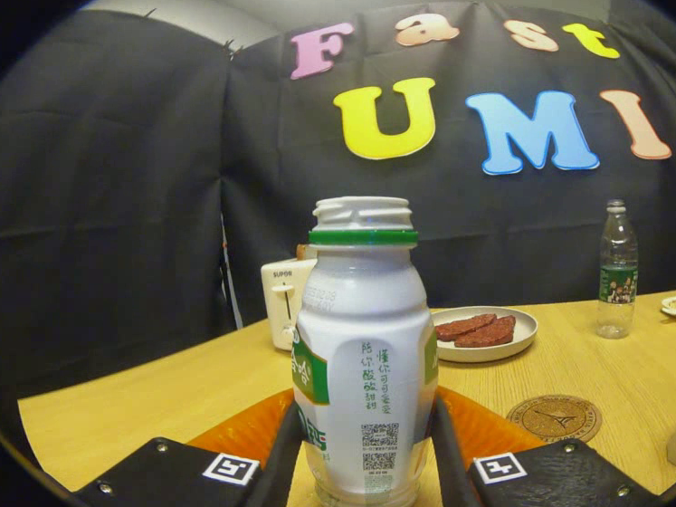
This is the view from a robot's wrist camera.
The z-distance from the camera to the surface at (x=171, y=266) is 82.7 cm.
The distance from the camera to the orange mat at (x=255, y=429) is 9.0 cm.
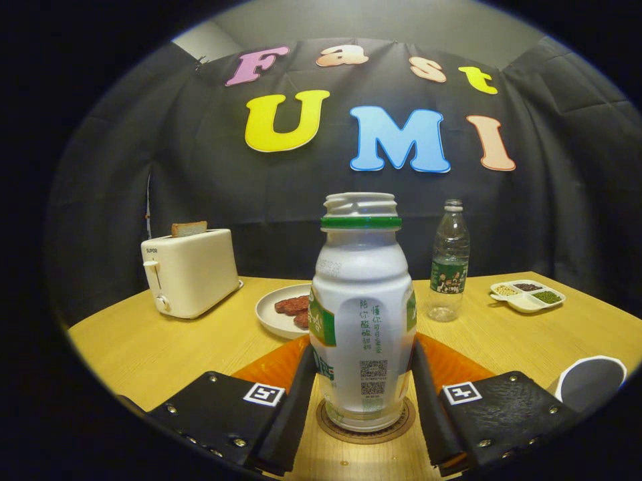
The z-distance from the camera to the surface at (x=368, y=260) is 9.2 cm.
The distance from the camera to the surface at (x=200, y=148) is 67.2 cm.
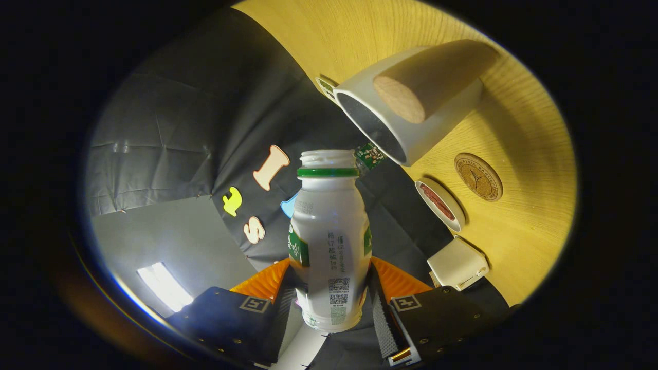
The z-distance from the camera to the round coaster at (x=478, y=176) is 16.7 cm.
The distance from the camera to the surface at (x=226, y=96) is 61.9 cm.
